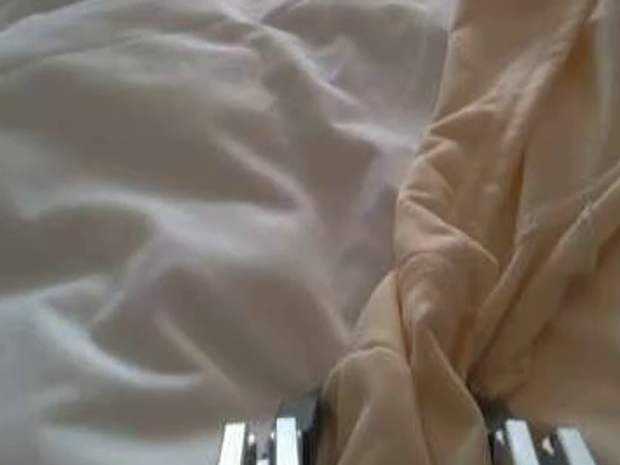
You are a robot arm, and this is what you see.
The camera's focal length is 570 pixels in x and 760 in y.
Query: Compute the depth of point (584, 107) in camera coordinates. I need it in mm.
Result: roughly 258 millimetres
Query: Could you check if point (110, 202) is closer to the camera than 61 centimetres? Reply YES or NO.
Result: YES
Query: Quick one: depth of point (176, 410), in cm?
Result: roughly 19.7 centimetres
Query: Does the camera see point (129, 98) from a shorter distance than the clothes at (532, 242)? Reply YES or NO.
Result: NO
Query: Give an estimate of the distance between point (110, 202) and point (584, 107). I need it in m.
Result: roughly 0.236 metres
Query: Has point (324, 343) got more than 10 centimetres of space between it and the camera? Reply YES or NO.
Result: YES
